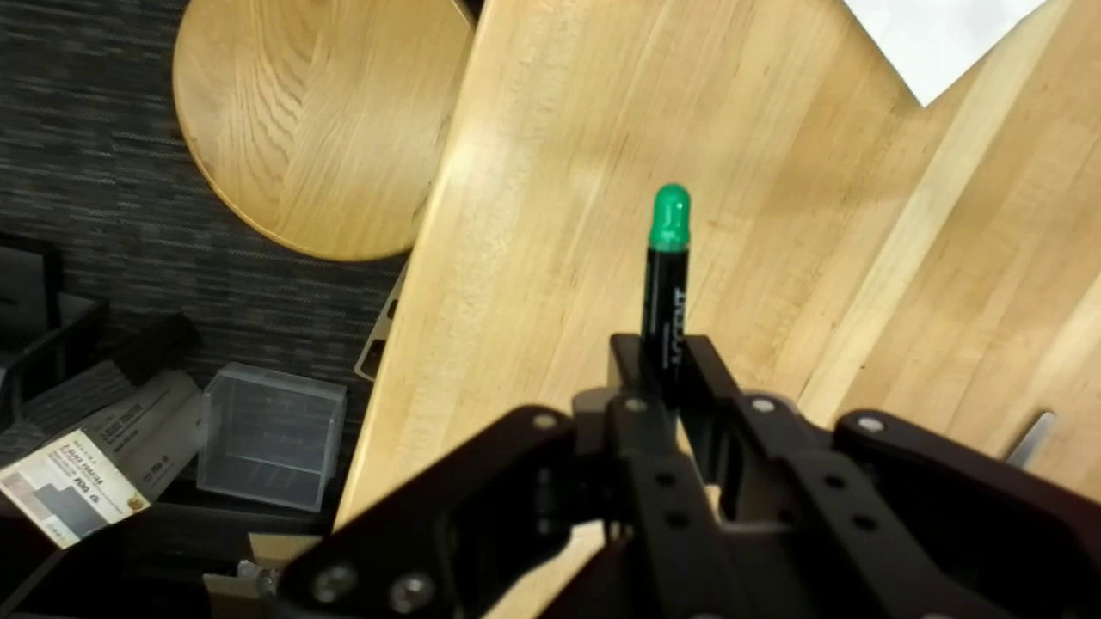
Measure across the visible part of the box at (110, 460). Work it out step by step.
Actual span ≈ 20.6 cm
Edges: (86, 418), (140, 510)
Span in pixels = sqrt((140 - 86)^2 + (510 - 418)^2) = 107 px
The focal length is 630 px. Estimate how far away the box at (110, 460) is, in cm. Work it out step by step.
Depth = focal length * actual span / span in pixels = 630 * 20.6 / 107 = 121.3 cm
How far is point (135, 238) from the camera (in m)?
1.39
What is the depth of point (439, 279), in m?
0.38
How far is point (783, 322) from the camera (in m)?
0.39
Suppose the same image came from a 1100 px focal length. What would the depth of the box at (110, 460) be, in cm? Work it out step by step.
Depth = focal length * actual span / span in pixels = 1100 * 20.6 / 107 = 211.8 cm
